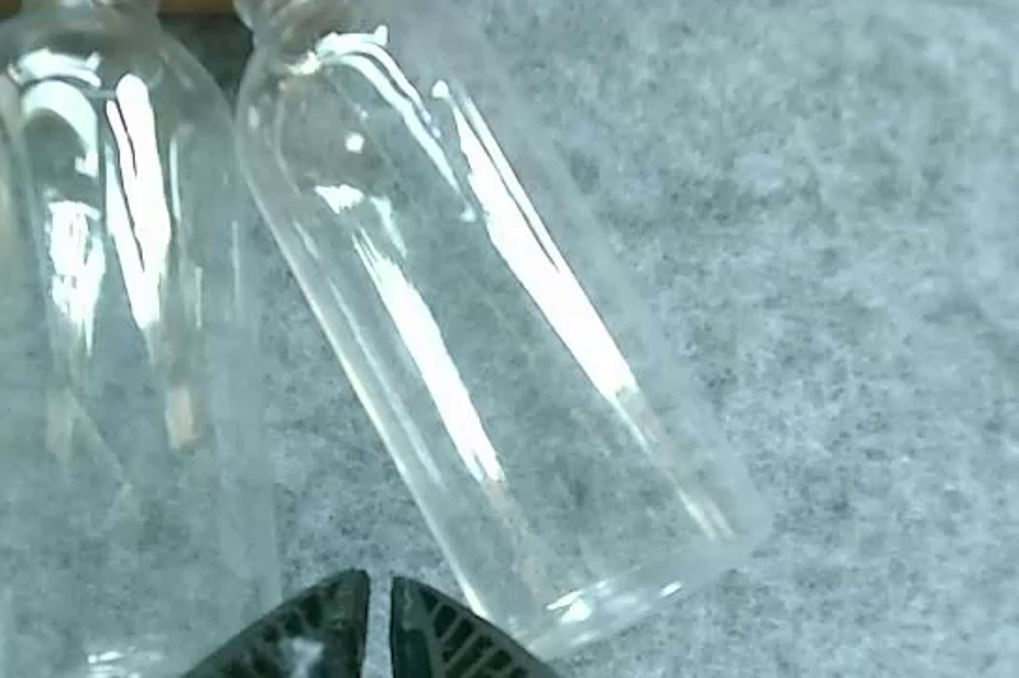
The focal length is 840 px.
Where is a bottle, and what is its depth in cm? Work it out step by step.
Location: (583, 493)
Edges: (340, 356), (593, 221)
Size in the image = √((593 − 340)² + (356 − 221)²) = 287 px
True size ≈ 4.9 cm
Distance = focal length × true size / size in the image = 840 × 4.9 / 287 = 14.3 cm
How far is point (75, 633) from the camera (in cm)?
13.5
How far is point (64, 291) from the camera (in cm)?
14.2
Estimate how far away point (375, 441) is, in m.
0.140
